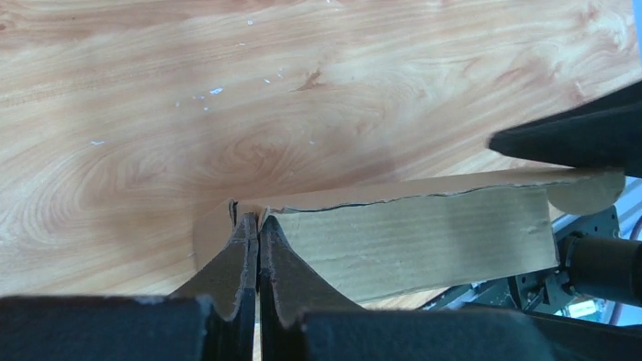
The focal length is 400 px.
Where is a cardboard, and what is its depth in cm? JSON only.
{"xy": [399, 237], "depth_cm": 18.4}
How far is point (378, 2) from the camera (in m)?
0.31
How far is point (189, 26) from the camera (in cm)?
24.7
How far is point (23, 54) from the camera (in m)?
0.21
